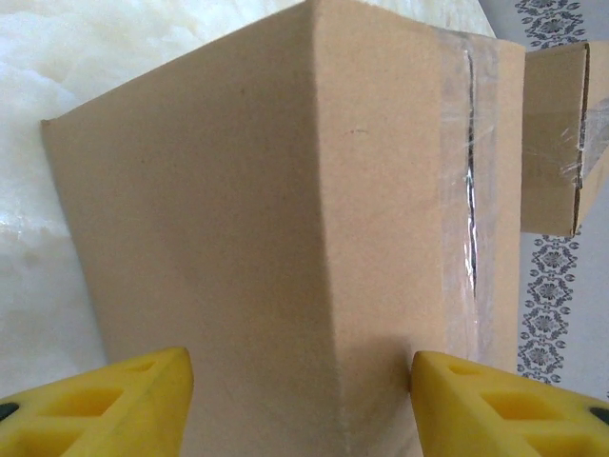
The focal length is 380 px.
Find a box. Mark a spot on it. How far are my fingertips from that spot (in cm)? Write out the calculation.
Where the fingertips would meet: at (301, 368), depth ≈ 9.4 cm
Box: at (290, 202), depth ≈ 7.3 cm
Forward = object depth - fingertip depth = 7.3 - 9.4 = -2.1 cm
Right of the fingertips ≈ -0.2 cm
Down from the fingertips ≈ -4.0 cm
Straight-line distance = √(forward² + right² + down²) = √((-2.1)² + (-0.2)² + (-4.0)²) = 4.5 cm
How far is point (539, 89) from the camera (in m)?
0.26
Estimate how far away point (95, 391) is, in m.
0.07
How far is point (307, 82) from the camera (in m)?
0.06
